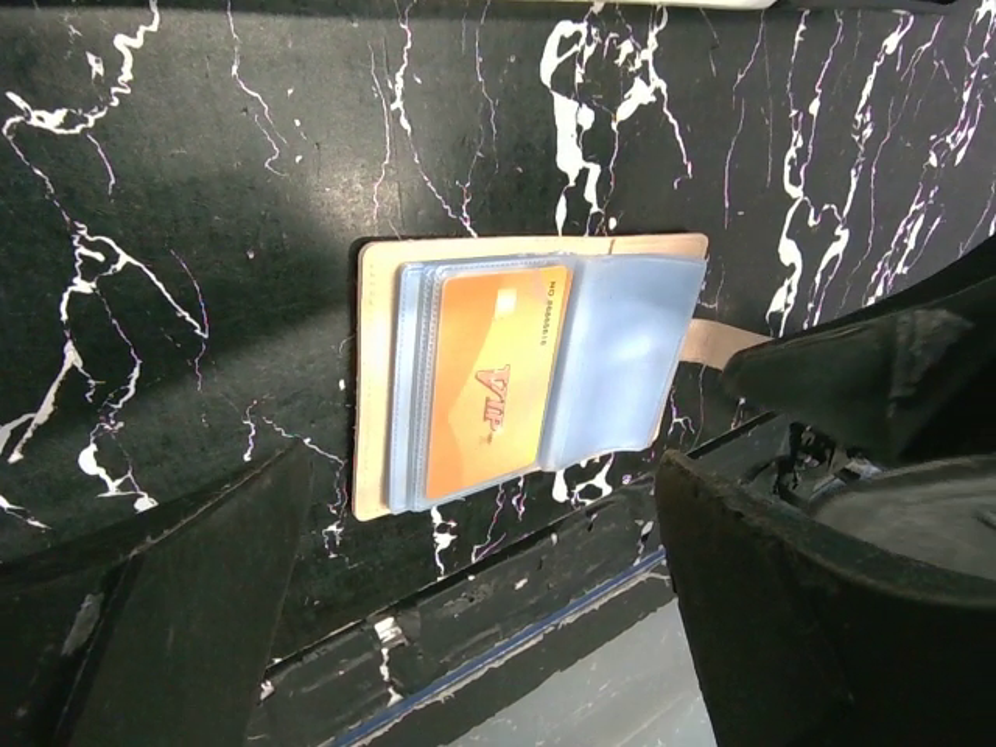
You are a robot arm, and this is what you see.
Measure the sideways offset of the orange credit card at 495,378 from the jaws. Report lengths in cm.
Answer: 0.4 cm to the right
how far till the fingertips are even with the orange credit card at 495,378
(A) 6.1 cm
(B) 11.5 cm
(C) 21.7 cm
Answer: (A)
